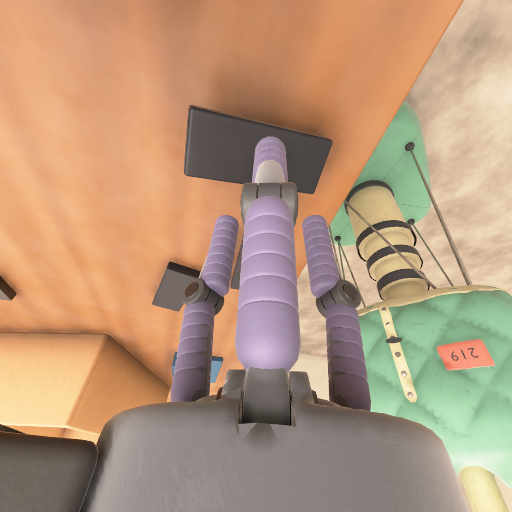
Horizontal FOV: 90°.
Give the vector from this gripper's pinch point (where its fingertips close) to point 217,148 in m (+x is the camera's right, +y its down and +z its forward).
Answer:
(-0.028, -0.038, 0.008)

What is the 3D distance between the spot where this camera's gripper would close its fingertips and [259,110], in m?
0.073

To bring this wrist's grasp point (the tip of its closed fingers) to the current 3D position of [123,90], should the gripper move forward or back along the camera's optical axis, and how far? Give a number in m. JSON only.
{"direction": "forward", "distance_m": 0.019}

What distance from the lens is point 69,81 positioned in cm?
14.8

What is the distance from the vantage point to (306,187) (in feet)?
0.547

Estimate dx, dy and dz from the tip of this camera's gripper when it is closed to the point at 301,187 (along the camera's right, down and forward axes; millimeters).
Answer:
(22, -24, 35)

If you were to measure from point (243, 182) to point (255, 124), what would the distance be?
0.105 ft

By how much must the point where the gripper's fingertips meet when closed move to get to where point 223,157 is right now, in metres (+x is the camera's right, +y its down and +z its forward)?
(-0.025, -0.035, 0.011)

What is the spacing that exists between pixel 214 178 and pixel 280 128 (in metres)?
0.046

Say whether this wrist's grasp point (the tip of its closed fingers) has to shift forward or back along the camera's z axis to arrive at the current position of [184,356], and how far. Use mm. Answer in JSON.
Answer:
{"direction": "back", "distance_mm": 35}

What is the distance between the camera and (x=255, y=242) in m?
0.062

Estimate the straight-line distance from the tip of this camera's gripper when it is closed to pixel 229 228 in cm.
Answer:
2.4

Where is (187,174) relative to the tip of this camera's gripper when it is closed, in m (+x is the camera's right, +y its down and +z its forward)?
(-0.046, -0.025, 0.012)

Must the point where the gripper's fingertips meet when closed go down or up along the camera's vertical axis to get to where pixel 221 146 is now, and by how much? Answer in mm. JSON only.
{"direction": "up", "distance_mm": 39}

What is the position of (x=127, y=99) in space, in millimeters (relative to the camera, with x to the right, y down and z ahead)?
(-78, -94, 154)

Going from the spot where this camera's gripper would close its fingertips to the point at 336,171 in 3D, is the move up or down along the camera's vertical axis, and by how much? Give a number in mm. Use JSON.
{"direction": "up", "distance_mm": 41}

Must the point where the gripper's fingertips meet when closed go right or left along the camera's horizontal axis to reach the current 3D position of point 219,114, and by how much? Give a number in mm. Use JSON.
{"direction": "left", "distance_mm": 26}

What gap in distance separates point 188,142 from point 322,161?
81 millimetres

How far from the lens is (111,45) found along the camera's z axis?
13.5cm

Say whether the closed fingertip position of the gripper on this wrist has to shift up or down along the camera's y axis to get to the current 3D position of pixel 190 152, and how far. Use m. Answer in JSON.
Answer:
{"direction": "up", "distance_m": 0.035}
